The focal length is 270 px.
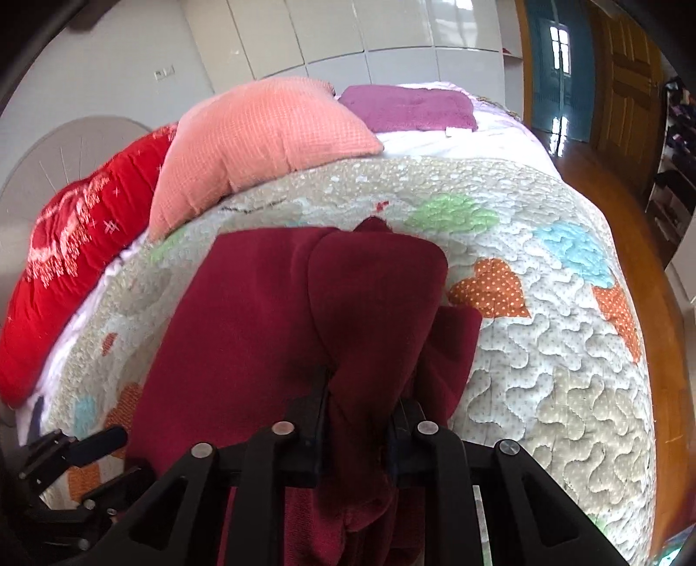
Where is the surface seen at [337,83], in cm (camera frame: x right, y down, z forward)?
(-6.7, -147.0, 131.4)

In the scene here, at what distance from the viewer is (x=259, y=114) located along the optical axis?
315 millimetres

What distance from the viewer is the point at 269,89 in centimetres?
33.3

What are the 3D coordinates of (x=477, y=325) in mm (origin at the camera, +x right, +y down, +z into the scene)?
(80, 11, 153)

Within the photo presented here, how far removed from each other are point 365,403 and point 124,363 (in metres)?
0.316

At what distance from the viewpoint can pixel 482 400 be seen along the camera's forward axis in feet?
0.457

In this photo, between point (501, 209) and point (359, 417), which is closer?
point (359, 417)

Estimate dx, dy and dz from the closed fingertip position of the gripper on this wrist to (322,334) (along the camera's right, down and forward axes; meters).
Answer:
(-0.014, -0.023, 0.003)

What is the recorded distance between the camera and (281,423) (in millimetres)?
75

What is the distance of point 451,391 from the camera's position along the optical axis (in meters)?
0.130

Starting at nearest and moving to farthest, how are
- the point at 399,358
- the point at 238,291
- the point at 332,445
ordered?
the point at 332,445
the point at 399,358
the point at 238,291

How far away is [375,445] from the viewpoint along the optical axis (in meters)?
0.088

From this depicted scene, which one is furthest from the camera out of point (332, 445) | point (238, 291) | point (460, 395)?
point (238, 291)

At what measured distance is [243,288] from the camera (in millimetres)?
163

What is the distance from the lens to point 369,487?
8.1cm

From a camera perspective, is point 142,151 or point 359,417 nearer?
point 359,417

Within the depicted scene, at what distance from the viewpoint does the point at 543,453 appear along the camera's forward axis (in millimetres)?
107

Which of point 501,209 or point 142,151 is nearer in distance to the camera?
point 501,209

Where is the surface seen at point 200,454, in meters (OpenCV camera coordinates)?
(-0.042, 0.042, 0.061)

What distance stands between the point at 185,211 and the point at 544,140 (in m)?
2.735

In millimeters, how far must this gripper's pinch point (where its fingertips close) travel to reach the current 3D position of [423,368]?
37

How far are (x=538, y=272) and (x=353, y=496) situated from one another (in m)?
0.208

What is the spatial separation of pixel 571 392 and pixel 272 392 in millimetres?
180

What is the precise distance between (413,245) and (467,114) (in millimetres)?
508

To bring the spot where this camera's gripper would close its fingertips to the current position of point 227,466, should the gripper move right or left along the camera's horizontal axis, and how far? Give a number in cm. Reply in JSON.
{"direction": "left", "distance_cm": 3.6}

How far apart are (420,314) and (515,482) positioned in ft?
0.281

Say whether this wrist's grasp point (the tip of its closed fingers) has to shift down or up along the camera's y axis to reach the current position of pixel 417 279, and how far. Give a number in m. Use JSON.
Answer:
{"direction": "up", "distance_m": 0.051}
